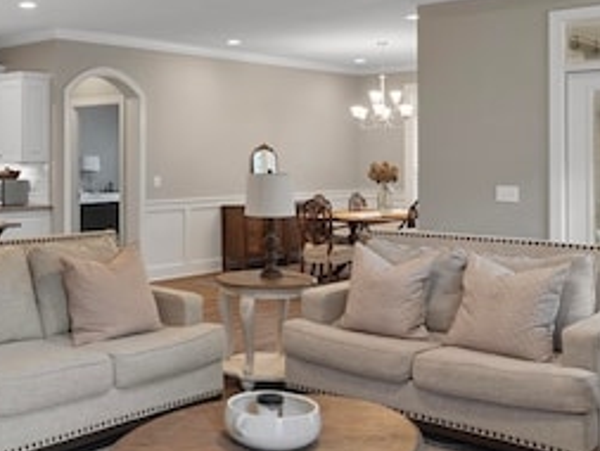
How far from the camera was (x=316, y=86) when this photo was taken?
36.9ft

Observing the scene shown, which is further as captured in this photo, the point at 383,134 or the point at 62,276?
the point at 383,134

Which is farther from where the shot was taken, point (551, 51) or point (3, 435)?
point (551, 51)

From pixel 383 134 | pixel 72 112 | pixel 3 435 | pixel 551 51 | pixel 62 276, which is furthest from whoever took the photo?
pixel 383 134

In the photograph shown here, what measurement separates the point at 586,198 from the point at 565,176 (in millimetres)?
187

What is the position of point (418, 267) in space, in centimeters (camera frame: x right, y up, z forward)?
(58, -20, 444)

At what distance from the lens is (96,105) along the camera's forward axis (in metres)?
10.7

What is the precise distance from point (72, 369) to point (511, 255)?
2286mm

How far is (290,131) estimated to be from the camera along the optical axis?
1084 cm

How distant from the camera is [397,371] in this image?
4.17m

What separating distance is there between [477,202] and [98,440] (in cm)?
344

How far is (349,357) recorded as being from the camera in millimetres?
4311

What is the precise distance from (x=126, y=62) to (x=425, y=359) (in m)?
5.61

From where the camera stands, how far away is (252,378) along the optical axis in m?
4.91

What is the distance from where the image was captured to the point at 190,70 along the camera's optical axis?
933cm

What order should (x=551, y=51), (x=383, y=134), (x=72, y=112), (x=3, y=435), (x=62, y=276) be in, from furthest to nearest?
(x=383, y=134) → (x=72, y=112) → (x=551, y=51) → (x=62, y=276) → (x=3, y=435)

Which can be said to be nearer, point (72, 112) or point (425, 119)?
point (425, 119)

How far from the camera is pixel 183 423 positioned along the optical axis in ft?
9.73

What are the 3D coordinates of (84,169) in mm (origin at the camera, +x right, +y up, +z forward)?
(-2936, 749, 11145)

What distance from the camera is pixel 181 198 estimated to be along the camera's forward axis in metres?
9.44

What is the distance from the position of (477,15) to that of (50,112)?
4.21m

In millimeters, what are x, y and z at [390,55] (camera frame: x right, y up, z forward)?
(1088, 2110, 10529)

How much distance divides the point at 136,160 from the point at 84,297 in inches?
194
